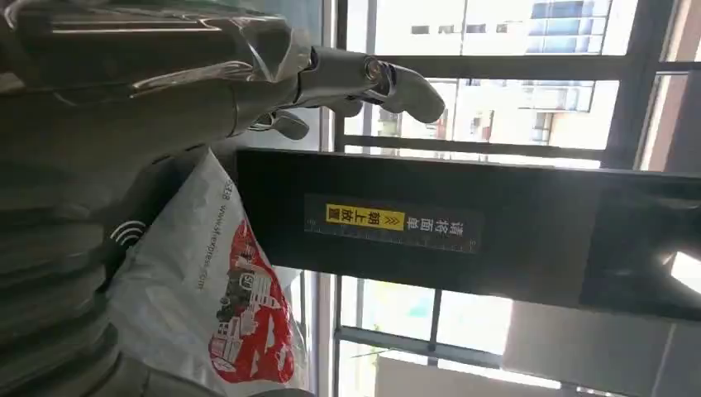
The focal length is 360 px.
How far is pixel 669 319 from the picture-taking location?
25.8 cm

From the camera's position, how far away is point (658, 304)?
0.850 ft

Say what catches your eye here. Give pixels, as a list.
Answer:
- parcel (215, 289)

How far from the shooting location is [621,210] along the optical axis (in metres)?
0.25

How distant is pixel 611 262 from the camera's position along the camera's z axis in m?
0.26

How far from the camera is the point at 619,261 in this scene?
26.0cm
